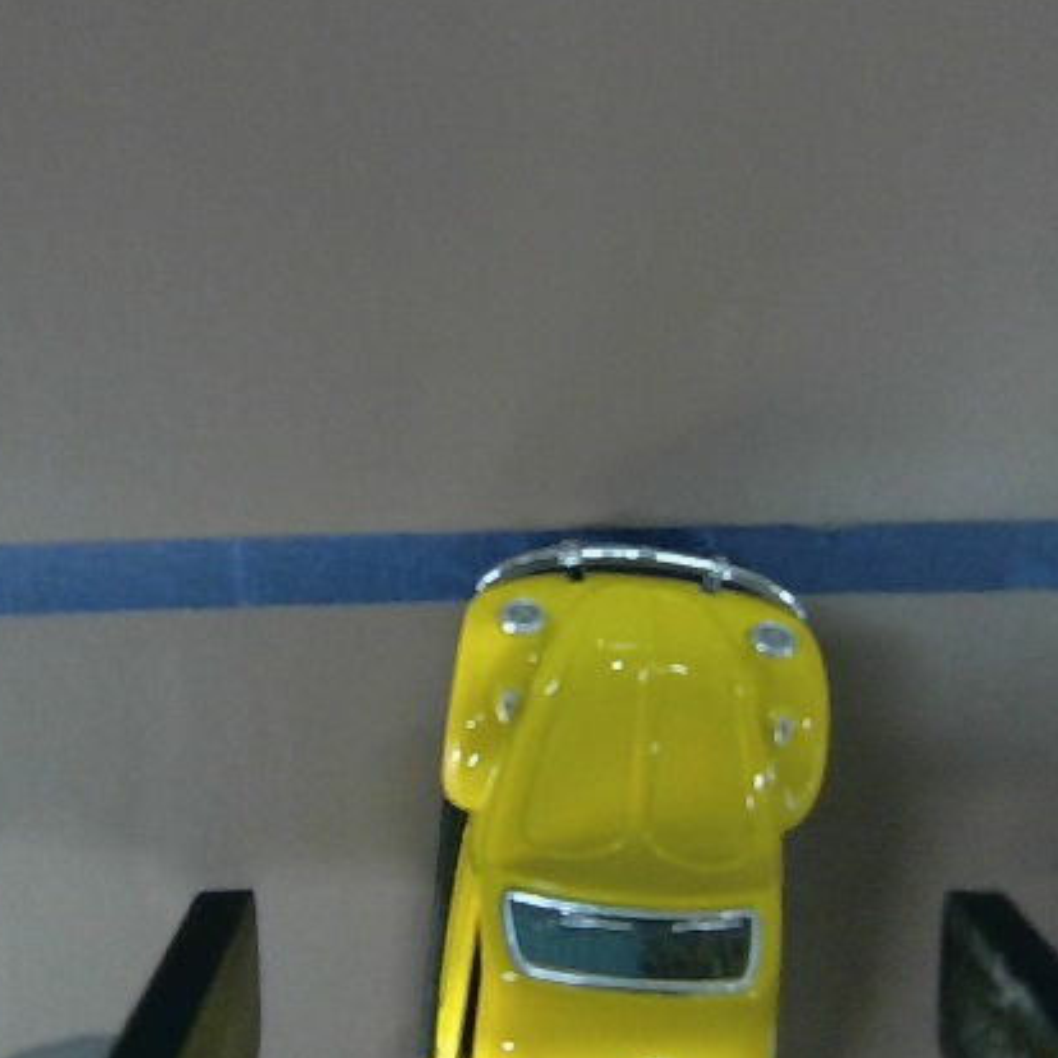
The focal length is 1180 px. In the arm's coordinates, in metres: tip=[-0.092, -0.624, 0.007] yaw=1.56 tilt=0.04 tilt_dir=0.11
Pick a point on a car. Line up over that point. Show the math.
Car: at (635, 842)
Where the gripper would land: (591, 924)
Offset right in the image ≈ 0.003 m
Offset up in the image ≈ 0.024 m
Image right, in the arm's axes = (cos(yaw), sin(yaw)) = (cos(1.56), sin(1.56)) = (0.011, 1.000)
Image up, in the arm's axes = (-sin(yaw), cos(yaw)) = (-1.000, 0.011)
Move = offset right × image right + offset up × image up = 0.003 × (0.011, 1.000) + 0.024 × (-1.000, 0.011) = (-0.024, 0.003) m
Goal = tip + move = (-0.092, -0.624) + (-0.024, 0.003) = (-0.116, -0.621) m
Distance to move = √((-0.024)² + 0.003²) = 0.024 m
Lined up before the move (within 0.02 m)? 0.024 ≥ 0.02, so no
